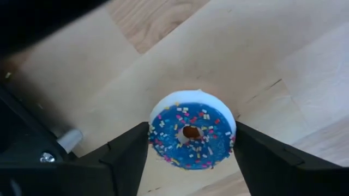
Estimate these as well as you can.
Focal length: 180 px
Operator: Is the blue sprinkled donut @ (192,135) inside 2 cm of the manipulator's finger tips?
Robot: Yes.
